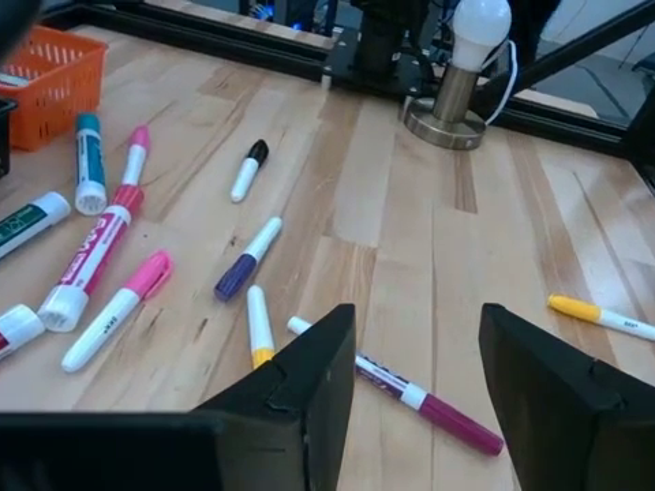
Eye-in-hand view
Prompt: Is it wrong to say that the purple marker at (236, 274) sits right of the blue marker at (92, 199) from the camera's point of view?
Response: no

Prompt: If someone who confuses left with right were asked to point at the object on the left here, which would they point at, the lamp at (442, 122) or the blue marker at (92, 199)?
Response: the lamp

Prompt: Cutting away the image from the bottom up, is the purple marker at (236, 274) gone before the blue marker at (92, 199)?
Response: yes

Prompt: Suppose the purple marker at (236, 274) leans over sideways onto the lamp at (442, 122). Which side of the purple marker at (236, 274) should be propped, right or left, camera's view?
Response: right

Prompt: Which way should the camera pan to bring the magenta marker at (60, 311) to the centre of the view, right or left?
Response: left

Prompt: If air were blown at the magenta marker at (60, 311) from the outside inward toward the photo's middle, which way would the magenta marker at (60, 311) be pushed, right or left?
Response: right

